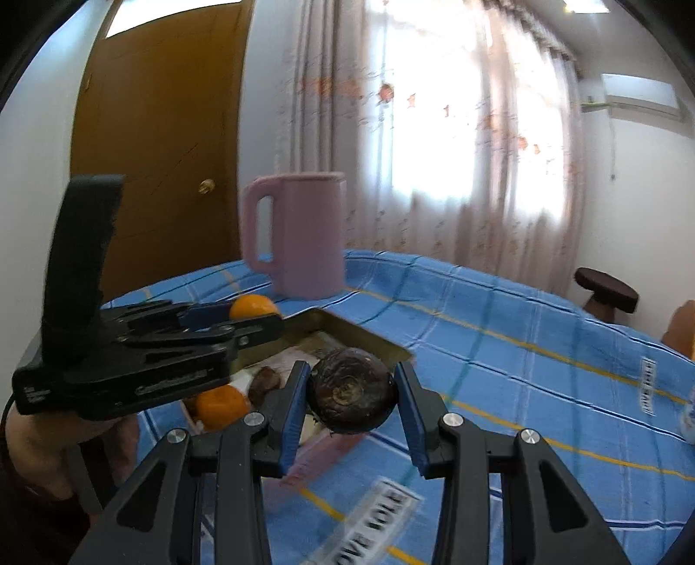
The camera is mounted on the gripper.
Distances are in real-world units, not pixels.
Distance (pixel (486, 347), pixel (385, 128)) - 987 millimeters
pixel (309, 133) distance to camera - 846 millimeters
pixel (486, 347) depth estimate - 324 millimeters
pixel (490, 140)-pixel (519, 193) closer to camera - pixel (490, 140)
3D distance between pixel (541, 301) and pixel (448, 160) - 1046 millimeters
